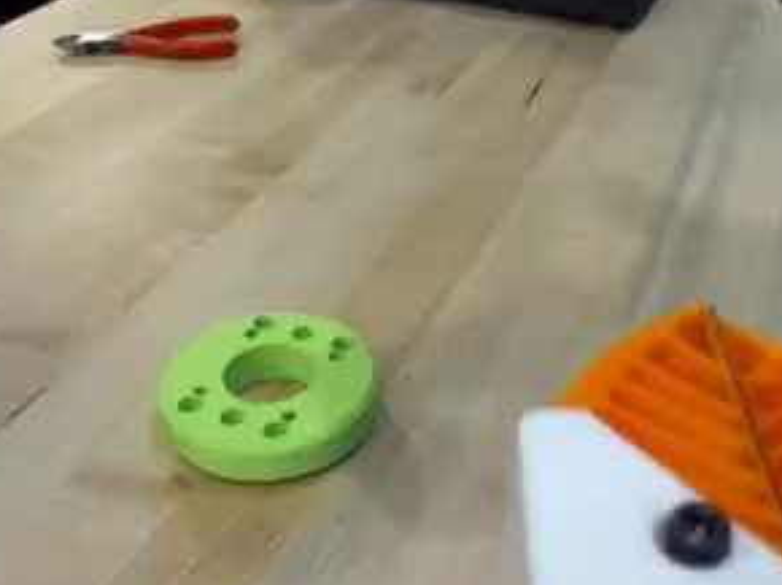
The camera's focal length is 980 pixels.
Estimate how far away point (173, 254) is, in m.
0.509
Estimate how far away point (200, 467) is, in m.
0.385
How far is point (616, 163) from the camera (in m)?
0.603
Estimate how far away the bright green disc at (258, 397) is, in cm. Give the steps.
Real span ≈ 8.5 cm
Endpoints: (160, 397), (376, 397)
Span in the image = 376 − 160 = 216 px
Depth = focal length × real span ÷ span in the image = 980 × 8.5 ÷ 216 = 38.6 cm
